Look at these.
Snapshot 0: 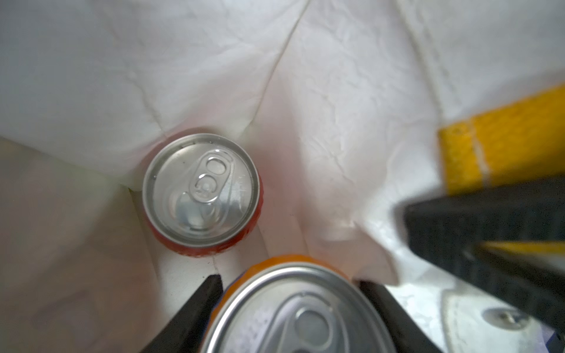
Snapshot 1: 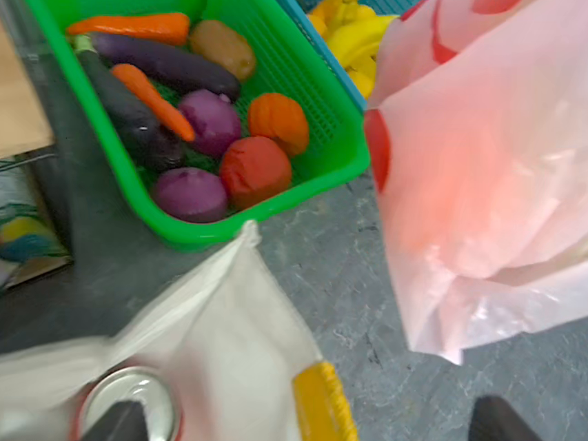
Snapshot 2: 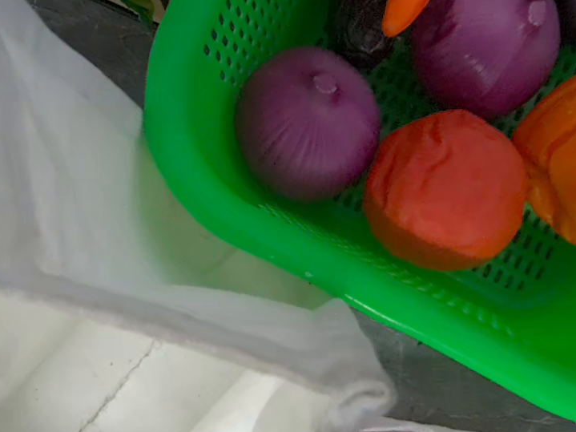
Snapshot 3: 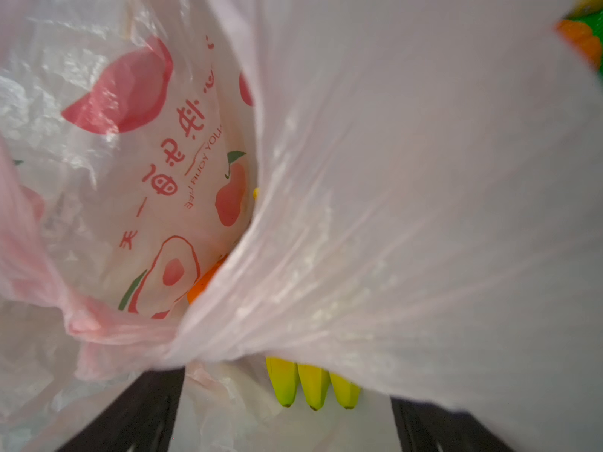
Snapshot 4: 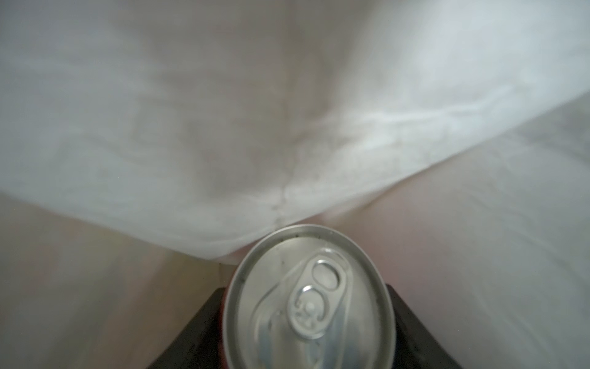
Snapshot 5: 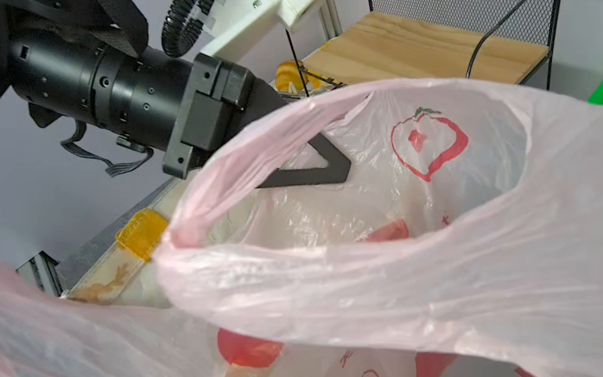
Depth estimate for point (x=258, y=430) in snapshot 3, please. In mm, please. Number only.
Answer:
253
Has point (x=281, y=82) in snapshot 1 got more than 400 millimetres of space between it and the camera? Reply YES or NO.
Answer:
YES
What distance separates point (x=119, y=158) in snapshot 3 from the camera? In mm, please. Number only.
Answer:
120
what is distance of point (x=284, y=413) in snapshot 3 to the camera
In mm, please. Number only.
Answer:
252
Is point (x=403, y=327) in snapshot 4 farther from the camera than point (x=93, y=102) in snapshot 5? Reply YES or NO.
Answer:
NO
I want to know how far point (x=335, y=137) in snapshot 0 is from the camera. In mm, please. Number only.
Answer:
76
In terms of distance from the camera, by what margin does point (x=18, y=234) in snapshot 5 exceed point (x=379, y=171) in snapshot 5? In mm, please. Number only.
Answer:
474
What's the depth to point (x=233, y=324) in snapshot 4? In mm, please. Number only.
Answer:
62
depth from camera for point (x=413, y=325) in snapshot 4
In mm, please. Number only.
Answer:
69
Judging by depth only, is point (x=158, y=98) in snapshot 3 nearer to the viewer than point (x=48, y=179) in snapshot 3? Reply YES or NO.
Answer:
NO
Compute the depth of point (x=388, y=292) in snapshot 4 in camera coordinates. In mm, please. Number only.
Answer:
72
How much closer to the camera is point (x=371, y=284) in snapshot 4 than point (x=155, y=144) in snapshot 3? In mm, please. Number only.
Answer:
60
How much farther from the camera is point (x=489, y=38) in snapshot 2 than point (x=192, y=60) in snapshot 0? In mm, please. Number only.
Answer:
189
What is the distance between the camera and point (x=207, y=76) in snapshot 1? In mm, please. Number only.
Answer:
519
